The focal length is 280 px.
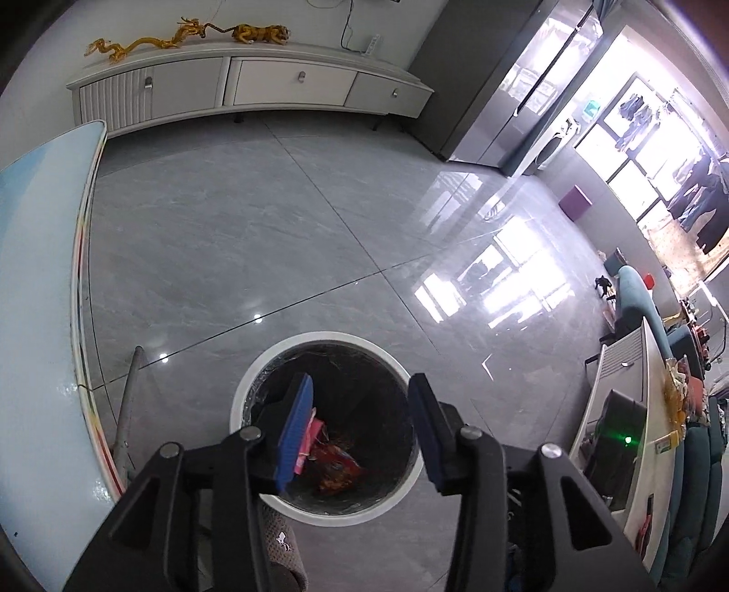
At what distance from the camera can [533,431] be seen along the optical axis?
767mm

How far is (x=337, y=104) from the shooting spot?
3.656ft

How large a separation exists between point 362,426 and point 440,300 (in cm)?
55.0

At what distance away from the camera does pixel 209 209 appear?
28.28 inches

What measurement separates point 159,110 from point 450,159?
5.197ft

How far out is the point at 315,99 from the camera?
40.45 inches

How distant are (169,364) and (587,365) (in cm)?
177.3

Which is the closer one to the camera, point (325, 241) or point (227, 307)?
point (227, 307)

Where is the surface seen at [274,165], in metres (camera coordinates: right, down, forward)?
(-0.322, -0.533, 0.926)

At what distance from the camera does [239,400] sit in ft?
0.925

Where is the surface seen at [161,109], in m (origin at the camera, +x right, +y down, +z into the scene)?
(-0.736, -0.731, 0.638)

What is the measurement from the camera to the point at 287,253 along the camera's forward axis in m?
0.746

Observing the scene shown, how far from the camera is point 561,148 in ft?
7.925

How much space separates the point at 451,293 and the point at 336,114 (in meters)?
1.266

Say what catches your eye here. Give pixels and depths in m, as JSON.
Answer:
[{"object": "white trash bin", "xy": [242, 401], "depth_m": 0.283}]

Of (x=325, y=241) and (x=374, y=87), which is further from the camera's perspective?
(x=374, y=87)

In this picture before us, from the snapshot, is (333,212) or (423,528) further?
(333,212)

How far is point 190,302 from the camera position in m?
0.570
